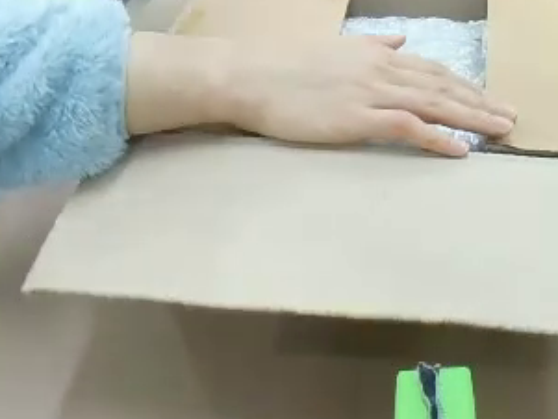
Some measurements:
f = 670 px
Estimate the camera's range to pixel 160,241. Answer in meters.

around 0.327 meters

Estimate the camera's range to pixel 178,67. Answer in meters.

around 0.366 meters

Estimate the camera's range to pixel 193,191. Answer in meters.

around 0.354 meters

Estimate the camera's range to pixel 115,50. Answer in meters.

around 0.356 meters

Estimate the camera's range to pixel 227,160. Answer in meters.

around 0.372 meters

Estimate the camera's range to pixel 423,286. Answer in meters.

around 0.288 meters

